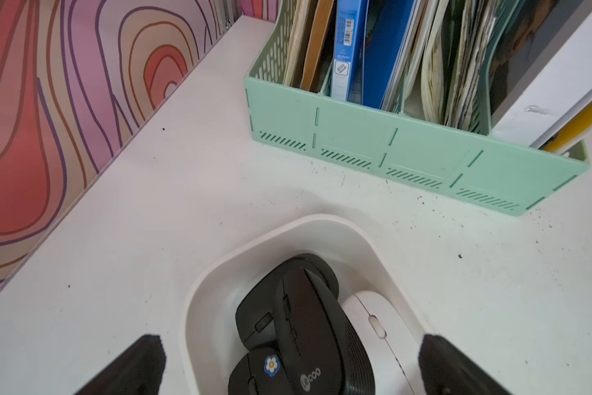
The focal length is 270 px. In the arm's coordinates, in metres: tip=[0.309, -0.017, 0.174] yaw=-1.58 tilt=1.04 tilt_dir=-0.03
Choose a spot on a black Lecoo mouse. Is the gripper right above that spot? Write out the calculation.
Black Lecoo mouse: at (320, 350)
Spot straight below the gripper: (284, 368)
Gap right in the picture ~ 0.022 m
Gap up in the picture ~ 0.008 m
Picture right, in the arm's axes = (cos(yaw), sin(yaw)) = (cos(-1.58), sin(-1.58)) = (-0.009, -1.000)
Picture up, in the arm's axes = (-sin(yaw), cos(yaw)) = (1.000, -0.009)
Move = gap right * picture right + gap up * picture up = 0.022 * (-0.009, -1.000) + 0.008 * (1.000, -0.009) = (0.008, -0.022) m
New position = tip + move = (0.309, -0.017) + (0.008, -0.022) = (0.317, -0.039) m
Distance to move = sqrt(0.008**2 + (-0.022)**2) = 0.023 m
Lined up (within 0.02 m)? 0.023 >= 0.02, so no
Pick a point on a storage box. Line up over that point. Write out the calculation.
Storage box: at (320, 221)
Spot straight below the gripper: (284, 368)
Gap right in the picture ~ 0.030 m
Gap up in the picture ~ 0.103 m
Picture right, in the arm's axes = (cos(yaw), sin(yaw)) = (cos(-1.58), sin(-1.58)) = (-0.009, -1.000)
Picture up, in the arm's axes = (-sin(yaw), cos(yaw)) = (1.000, -0.009)
Move = gap right * picture right + gap up * picture up = 0.030 * (-0.009, -1.000) + 0.103 * (1.000, -0.009) = (0.103, -0.031) m
New position = tip + move = (0.309, -0.017) + (0.103, -0.031) = (0.412, -0.048) m
Distance to move = sqrt(0.103**2 + (-0.031)**2) = 0.108 m
Lined up before moving (within 0.02 m)? 0.108 >= 0.02, so no
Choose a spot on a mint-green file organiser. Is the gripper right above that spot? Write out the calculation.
Mint-green file organiser: at (405, 154)
Spot straight below the gripper: (284, 368)
Gap right in the picture ~ 0.125 m
Gap up in the picture ~ 0.182 m
Picture right, in the arm's axes = (cos(yaw), sin(yaw)) = (cos(-1.58), sin(-1.58)) = (-0.009, -1.000)
Picture up, in the arm's axes = (-sin(yaw), cos(yaw)) = (1.000, -0.009)
Move = gap right * picture right + gap up * picture up = 0.125 * (-0.009, -1.000) + 0.182 * (1.000, -0.009) = (0.181, -0.127) m
New position = tip + move = (0.309, -0.017) + (0.181, -0.127) = (0.490, -0.144) m
Distance to move = sqrt(0.181**2 + (-0.127)**2) = 0.221 m
Lined up (within 0.02 m)? 0.221 >= 0.02, so no
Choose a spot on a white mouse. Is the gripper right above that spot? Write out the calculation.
White mouse: at (377, 337)
Spot straight below the gripper: (284, 368)
Gap right in the picture ~ 0.066 m
Gap up in the picture ~ 0.018 m
Picture right, in the arm's axes = (cos(yaw), sin(yaw)) = (cos(-1.58), sin(-1.58)) = (-0.009, -1.000)
Picture up, in the arm's axes = (-sin(yaw), cos(yaw)) = (1.000, -0.009)
Move = gap right * picture right + gap up * picture up = 0.066 * (-0.009, -1.000) + 0.018 * (1.000, -0.009) = (0.017, -0.066) m
New position = tip + move = (0.309, -0.017) + (0.017, -0.066) = (0.326, -0.083) m
Distance to move = sqrt(0.017**2 + (-0.066)**2) = 0.068 m
Lined up (within 0.02 m)? 0.068 >= 0.02, so no
